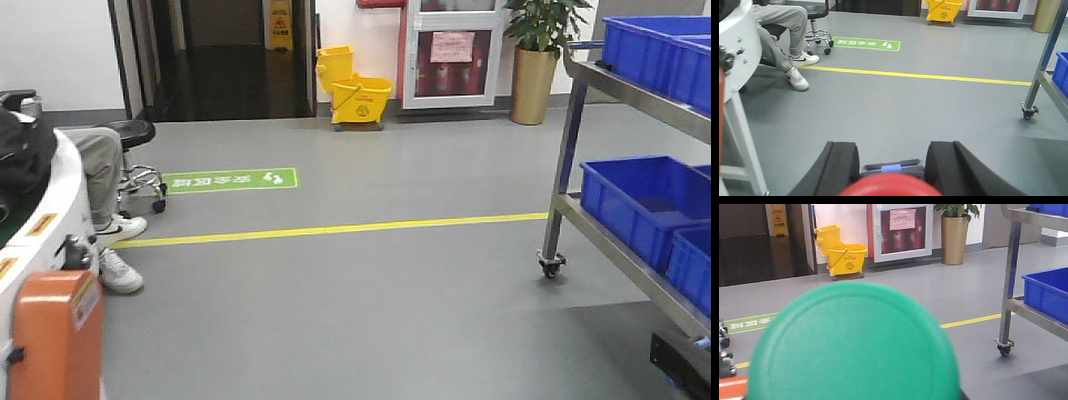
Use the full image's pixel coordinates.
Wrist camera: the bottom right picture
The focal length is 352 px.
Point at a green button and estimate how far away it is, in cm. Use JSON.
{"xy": [853, 383], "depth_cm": 7.1}
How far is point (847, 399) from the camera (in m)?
0.07
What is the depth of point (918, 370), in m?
0.07
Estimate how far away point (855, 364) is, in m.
0.07
